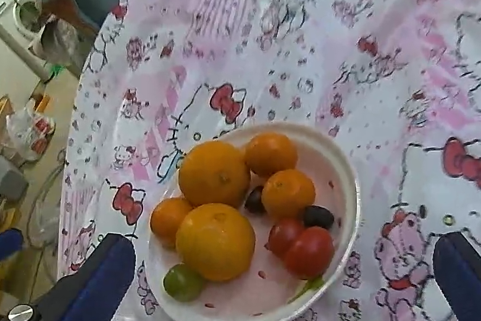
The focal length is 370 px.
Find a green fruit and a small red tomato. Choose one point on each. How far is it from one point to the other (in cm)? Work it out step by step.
Green fruit: pixel (184, 285), depth ~ 25.7 cm
Small red tomato: pixel (309, 256), depth ~ 23.4 cm
Offset in the image plane ~ 10.0 cm
Depth offset = 25.7 - 23.4 = 2.3 cm
Straight-line distance = sqrt(offset in the image plane**2 + depth offset**2) = sqrt(10.0**2 + 2.3**2) = 10.3 cm
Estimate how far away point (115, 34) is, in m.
0.502
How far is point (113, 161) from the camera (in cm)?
38.4
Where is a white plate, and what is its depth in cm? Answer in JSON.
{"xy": [247, 307], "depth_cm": 25.4}
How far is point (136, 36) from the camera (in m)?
0.511
